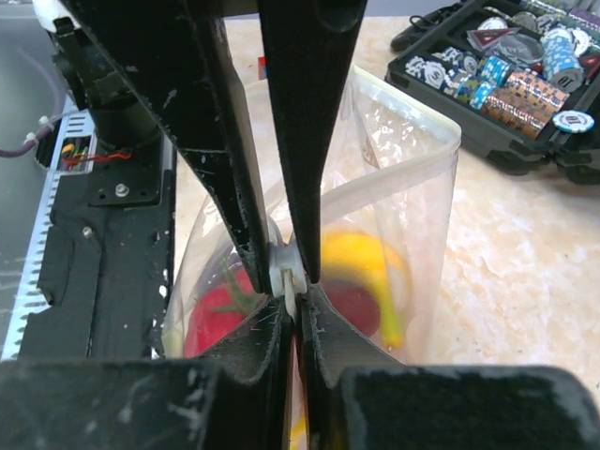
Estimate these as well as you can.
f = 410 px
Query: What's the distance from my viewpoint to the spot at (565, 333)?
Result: 0.366 m
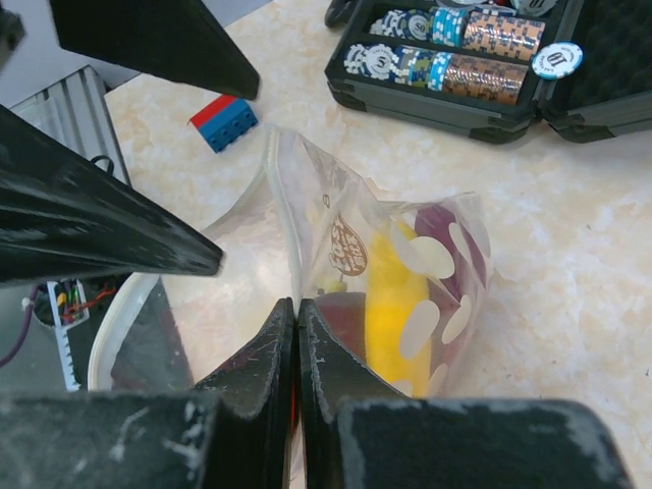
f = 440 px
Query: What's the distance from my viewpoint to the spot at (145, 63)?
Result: 0.165 m
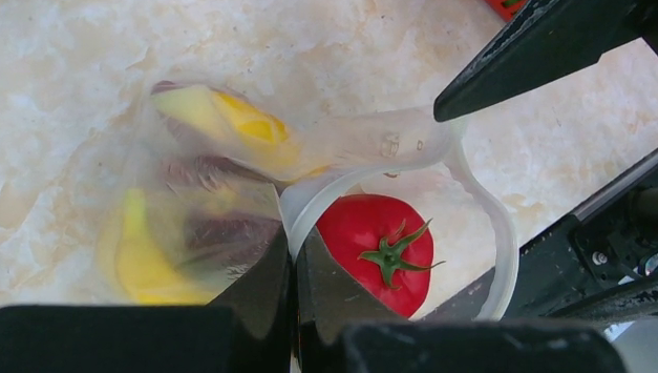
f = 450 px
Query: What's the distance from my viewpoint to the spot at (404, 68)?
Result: 0.437 m
